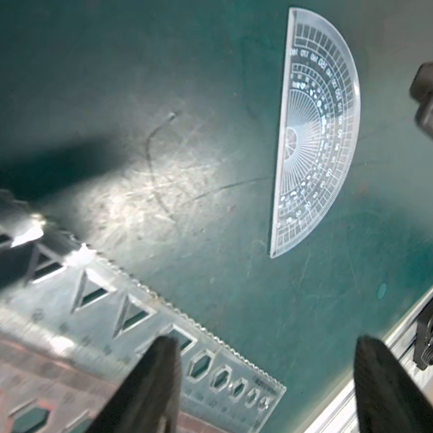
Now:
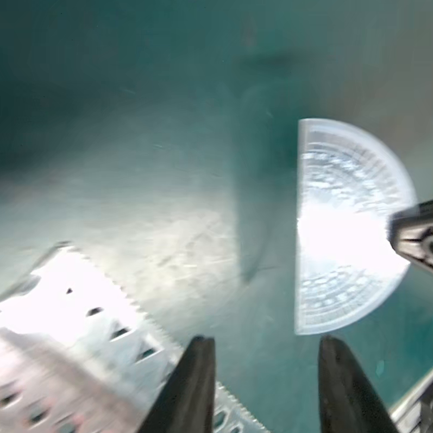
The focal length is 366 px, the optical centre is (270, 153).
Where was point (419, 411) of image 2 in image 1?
[415, 330]
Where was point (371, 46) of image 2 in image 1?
out of view
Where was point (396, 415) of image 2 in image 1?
[393, 337]
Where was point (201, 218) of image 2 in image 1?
[160, 104]
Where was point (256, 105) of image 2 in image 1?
out of view
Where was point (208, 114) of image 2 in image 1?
out of view
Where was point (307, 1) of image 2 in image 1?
out of view
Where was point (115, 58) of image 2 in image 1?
out of view
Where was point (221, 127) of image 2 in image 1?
out of view
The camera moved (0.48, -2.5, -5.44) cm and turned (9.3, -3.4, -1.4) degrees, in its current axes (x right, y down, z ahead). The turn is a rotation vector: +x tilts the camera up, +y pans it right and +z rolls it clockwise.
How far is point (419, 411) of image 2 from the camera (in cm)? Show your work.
Same point in image 1: (415, 330)
Lens distortion: small, but non-square pixels can throw off triangulation
Depth by eye ≈ 35.7 cm
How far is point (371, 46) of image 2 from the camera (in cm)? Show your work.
Same point in image 1: out of view, so can't triangulate
Depth by eye ≈ 22.9 cm
